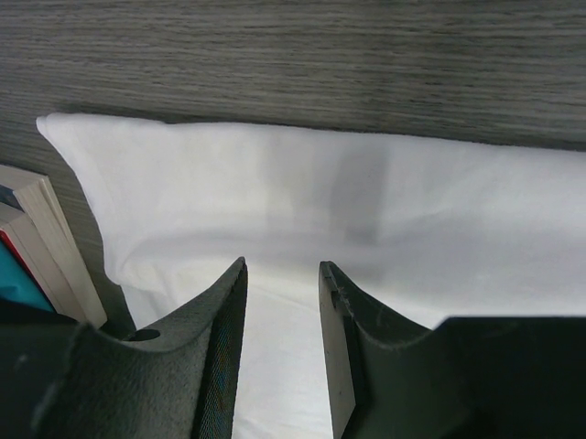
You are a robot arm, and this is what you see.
Q: In the photo, does the book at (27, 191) lie right or left of the white cloth at (446, 228)?
A: left
Q: Destination is the white cloth at (446, 228). Moving the book there: closer to the camera or farther from the camera?
A: closer
